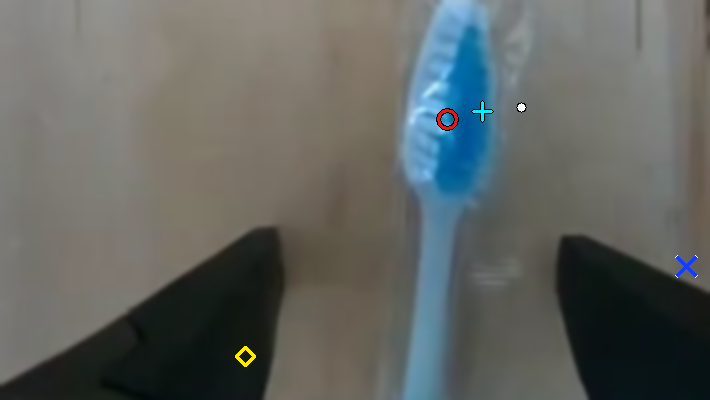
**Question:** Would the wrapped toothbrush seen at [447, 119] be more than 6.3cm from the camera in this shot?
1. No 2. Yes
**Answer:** 2. Yes

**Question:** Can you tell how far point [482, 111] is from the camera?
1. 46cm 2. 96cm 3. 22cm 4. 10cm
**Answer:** 4. 10cm

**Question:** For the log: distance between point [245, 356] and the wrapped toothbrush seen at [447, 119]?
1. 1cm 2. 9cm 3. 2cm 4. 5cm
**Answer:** 4. 5cm

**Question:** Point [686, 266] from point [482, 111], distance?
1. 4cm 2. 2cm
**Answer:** 1. 4cm

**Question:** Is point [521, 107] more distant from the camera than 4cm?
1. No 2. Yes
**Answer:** 2. Yes

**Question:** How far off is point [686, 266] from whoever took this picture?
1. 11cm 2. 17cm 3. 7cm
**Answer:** 1. 11cm

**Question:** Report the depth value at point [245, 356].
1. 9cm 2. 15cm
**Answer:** 1. 9cm

